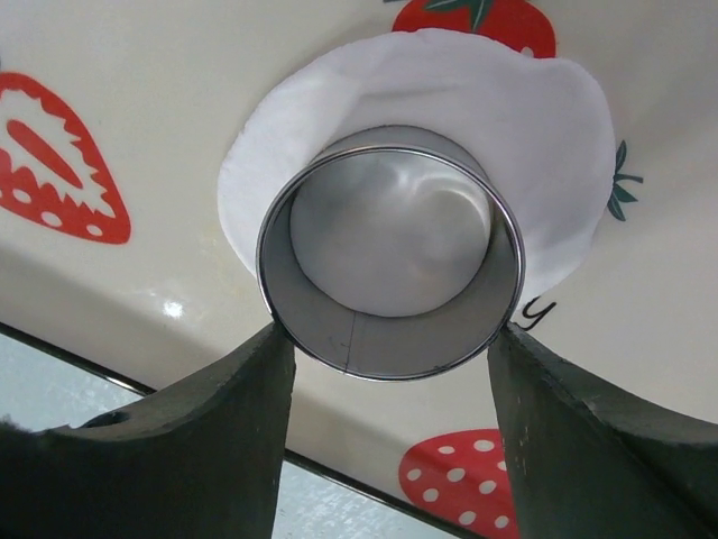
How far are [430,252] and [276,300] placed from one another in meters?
0.05

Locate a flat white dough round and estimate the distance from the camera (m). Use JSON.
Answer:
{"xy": [442, 90], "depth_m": 0.135}

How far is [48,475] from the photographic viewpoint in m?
0.05

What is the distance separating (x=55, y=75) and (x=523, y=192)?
0.469 feet

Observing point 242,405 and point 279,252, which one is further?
point 279,252

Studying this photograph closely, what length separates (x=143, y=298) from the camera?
0.18 meters

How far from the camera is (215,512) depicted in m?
0.09

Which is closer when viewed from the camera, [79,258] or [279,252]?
[279,252]

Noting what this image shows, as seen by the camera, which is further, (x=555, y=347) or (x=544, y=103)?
(x=555, y=347)

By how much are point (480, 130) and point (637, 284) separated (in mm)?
78

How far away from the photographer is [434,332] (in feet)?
0.50

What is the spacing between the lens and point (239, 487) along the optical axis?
0.10 metres

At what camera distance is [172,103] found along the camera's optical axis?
14.7cm

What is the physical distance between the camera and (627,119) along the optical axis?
134 millimetres

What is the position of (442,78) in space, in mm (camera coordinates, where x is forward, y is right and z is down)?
(134, 24, -54)

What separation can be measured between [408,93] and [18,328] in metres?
0.17

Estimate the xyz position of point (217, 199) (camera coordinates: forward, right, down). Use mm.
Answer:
(158, -45, -22)

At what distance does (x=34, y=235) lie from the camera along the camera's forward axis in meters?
0.17

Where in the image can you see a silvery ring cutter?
[364,343]
